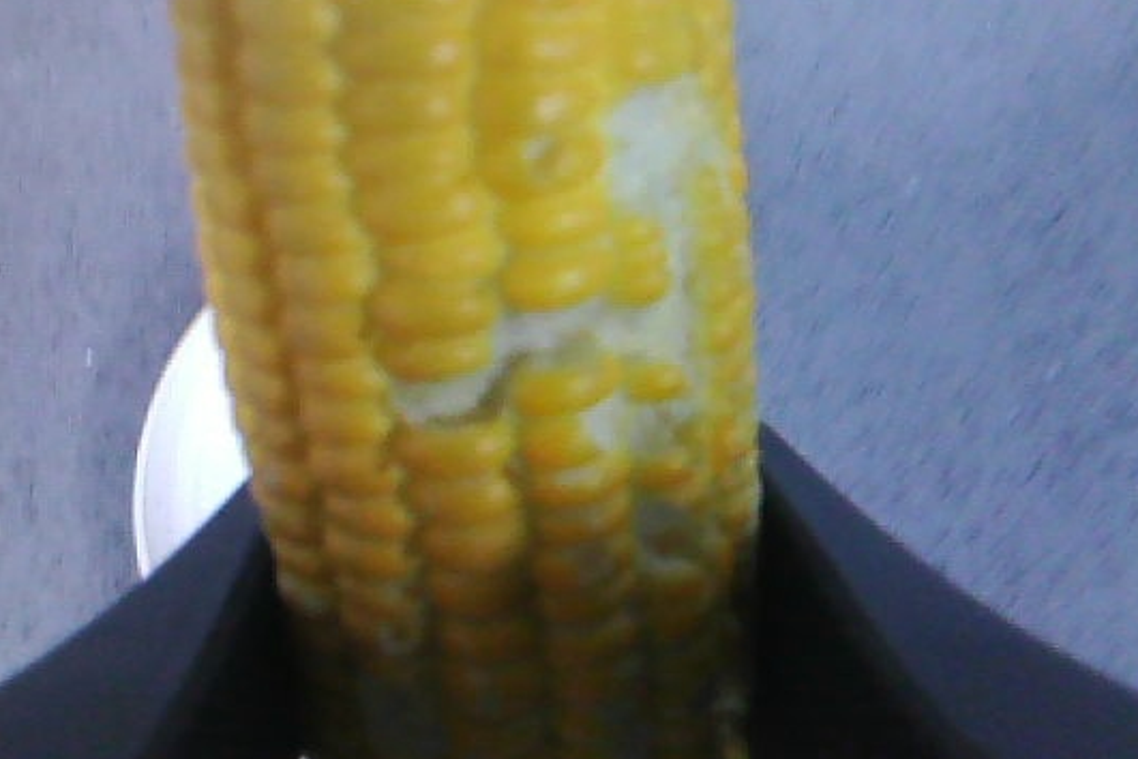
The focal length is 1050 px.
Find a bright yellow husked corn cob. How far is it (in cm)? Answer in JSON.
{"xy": [451, 9], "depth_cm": 7.5}
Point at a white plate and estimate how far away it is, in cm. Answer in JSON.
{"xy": [189, 462], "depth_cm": 35.6}
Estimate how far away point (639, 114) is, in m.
0.082
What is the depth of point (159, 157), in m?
0.413
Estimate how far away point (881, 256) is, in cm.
38.8
